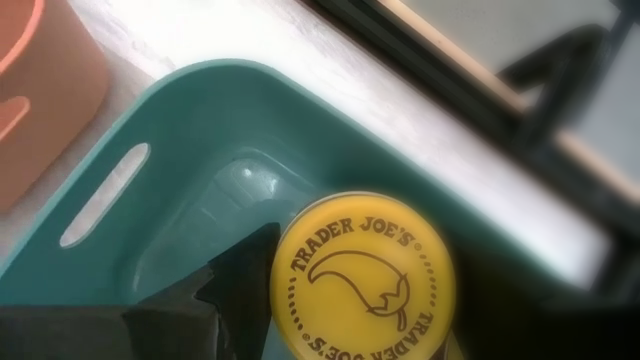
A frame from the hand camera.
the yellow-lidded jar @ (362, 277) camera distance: 8 cm.
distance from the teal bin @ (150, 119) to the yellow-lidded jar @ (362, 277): 9 cm.
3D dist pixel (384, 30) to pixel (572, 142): 15 cm.
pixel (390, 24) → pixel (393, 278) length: 18 cm.
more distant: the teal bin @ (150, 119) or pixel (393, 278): The teal bin @ (150, 119).
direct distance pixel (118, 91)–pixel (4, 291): 12 cm.
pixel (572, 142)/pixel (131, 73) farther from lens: Pixel (572, 142).
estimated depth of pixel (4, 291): 10 cm.
